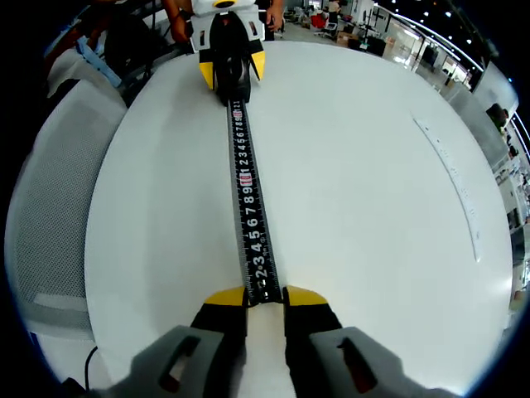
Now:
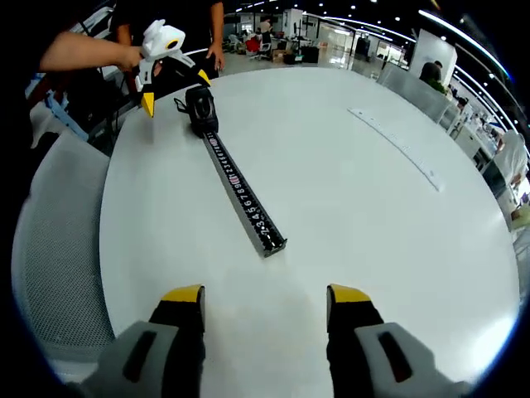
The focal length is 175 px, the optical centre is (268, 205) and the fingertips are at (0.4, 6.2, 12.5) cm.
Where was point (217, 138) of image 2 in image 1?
[243, 111]
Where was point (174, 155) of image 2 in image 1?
[192, 120]
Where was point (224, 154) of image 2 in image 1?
[244, 135]
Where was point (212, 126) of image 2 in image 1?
[242, 93]
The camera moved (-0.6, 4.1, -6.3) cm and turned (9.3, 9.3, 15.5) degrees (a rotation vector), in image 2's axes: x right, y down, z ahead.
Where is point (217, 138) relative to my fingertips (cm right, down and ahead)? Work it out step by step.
Match in image 1: (243, 111)
Lens distortion: noticeable, but triangulation still works here
Without the rotation = (243, 111) rotated by (-9.3, -9.3, -15.5) degrees = (196, 155)
Disparity in x = 196 - 217 = -21 px
Pixels from centre = 196 - 268 = -72 px
Depth = (focal length * move right - pixels from centre * move ahead) / disparity = (175 * (-0.6) - (-72) * (-6.3)) / (-21) = (-105 - 453.6) / (-21) = -558.6 / (-21) = 26.6 cm
Right of the camera ≈ -8.4 cm
Down from the camera ≈ -10.9 cm
Offset = (right, down, depth) - fingertips = (-8.4, -10.9, 26.6) - (0.4, 6.2, 12.5) = (-8.8, -17.1, 14.1) cm
If I closed now, would that point be between the fingertips? no
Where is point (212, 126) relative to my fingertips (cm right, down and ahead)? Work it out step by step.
Match in image 1: (242, 93)
Lens distortion: noticeable, but triangulation still works here
Without the rotation = (242, 93) rotated by (-9.3, -9.3, -15.5) degrees = (191, 139)
Disparity in x = 191 - 212 = -21 px
Pixels from centre = 191 - 268 = -77 px
Depth = (focal length * move right - pixels from centre * move ahead) / disparity = (175 * (-0.6) - (-77) * (-6.3)) / (-21) = (-105 - 485.1) / (-21) = -590.1 / (-21) = 28.1 cm
Right of the camera ≈ -10.1 cm
Down from the camera ≈ -14.1 cm
Offset = (right, down, depth) - fingertips = (-10.1, -14.1, 28.1) - (0.4, 6.2, 12.5) = (-10.5, -20.3, 15.6) cm
If I closed now, would that point be between the fingertips? no
